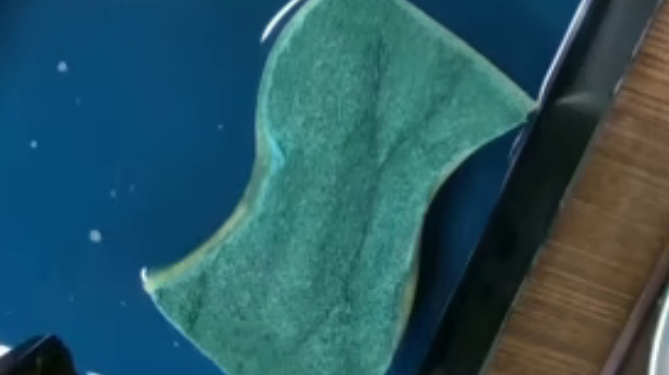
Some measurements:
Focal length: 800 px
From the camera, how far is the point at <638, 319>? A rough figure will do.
0.26 m
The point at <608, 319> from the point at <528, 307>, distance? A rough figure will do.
0.03 m
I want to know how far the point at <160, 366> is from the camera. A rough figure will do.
0.27 m
